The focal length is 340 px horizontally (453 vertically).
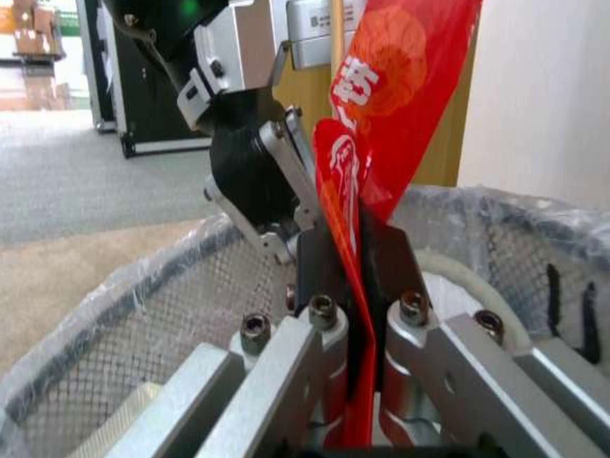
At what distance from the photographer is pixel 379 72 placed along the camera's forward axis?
0.119m

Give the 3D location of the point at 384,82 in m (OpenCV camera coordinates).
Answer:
(0.028, -0.039, 0.119)

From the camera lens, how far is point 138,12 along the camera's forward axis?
18.3 cm

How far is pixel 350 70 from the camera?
0.123 m

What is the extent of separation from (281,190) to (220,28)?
7.2cm

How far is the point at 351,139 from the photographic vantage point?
121mm

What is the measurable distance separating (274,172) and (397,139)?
0.083 m

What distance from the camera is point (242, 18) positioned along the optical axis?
175 mm

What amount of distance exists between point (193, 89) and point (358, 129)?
0.108 metres

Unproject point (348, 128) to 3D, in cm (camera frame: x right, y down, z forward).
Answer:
(1.6, -2.8, 12.3)

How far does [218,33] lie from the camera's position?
180 millimetres

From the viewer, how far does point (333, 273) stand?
10.6 centimetres

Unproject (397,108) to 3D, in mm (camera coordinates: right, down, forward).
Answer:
(34, -33, 122)

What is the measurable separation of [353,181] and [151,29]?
0.142 meters

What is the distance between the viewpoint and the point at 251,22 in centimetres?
17.7

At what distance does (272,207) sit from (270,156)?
0.024 meters

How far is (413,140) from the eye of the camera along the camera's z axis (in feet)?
0.419
